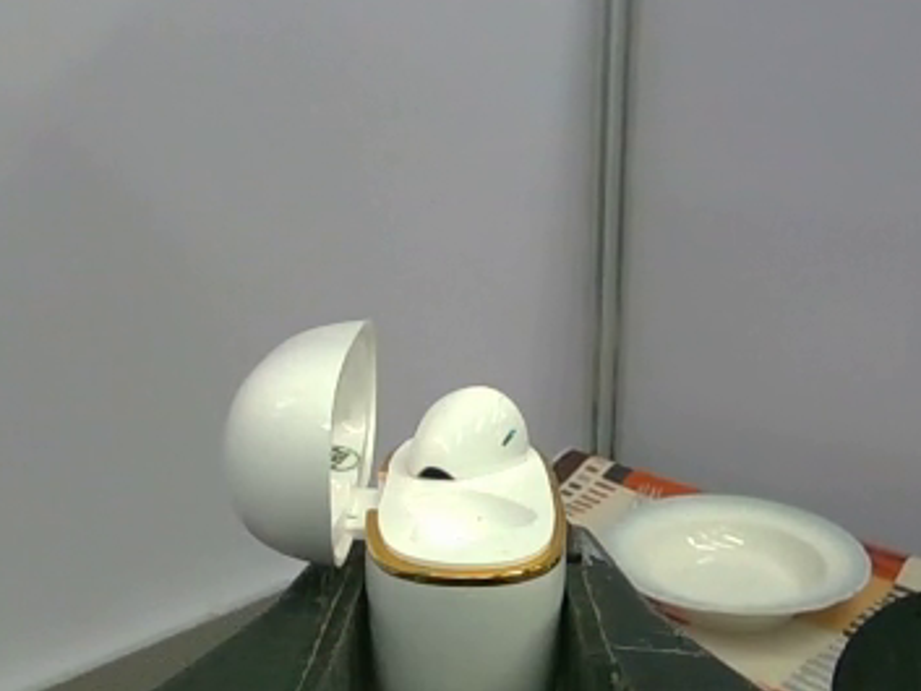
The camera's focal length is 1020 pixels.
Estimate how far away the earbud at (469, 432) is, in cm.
13.7
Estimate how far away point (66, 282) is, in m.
0.69
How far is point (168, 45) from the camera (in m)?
0.70
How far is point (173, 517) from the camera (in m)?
0.79
